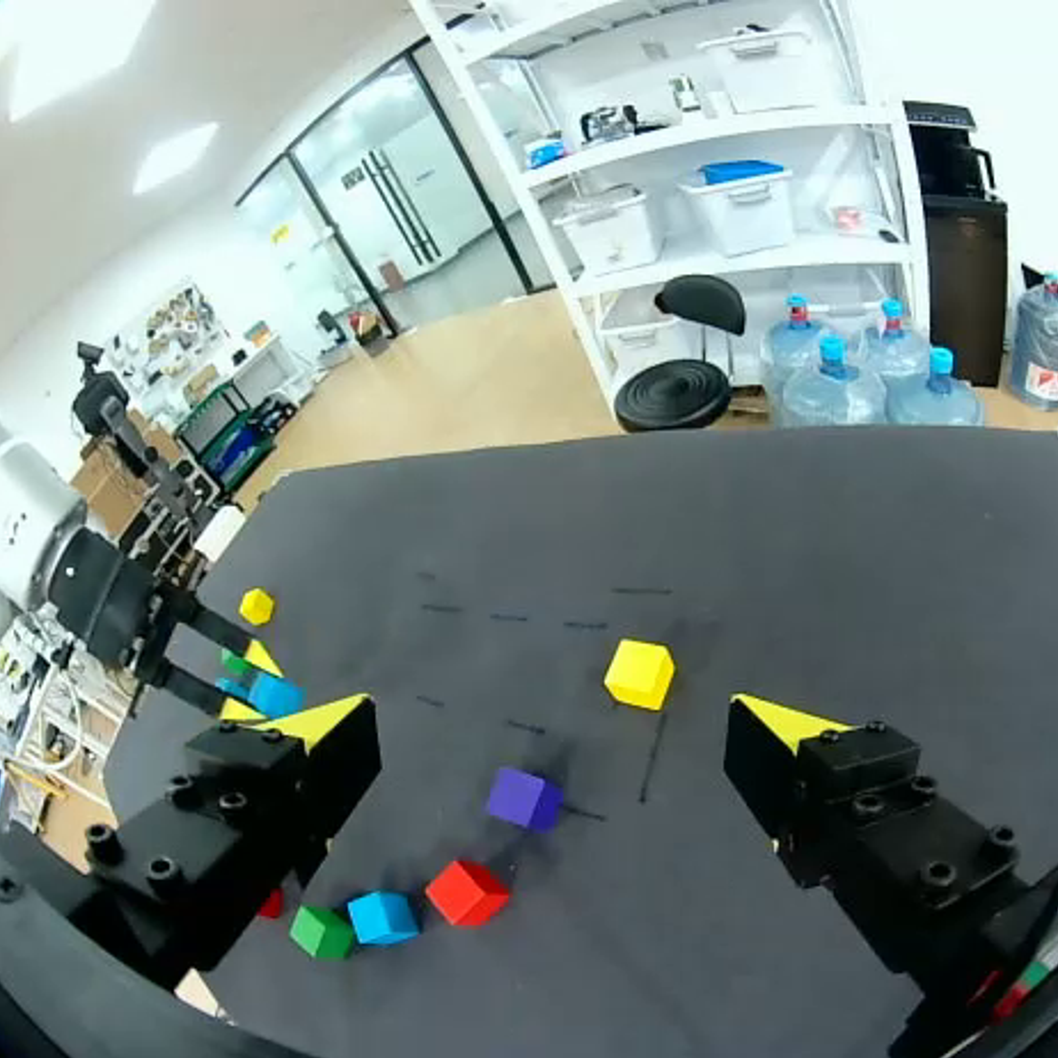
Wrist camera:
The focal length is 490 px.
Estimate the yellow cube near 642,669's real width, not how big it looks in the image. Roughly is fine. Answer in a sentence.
To fit around the yellow cube near 642,669, the fingers should spread 0.04 m.
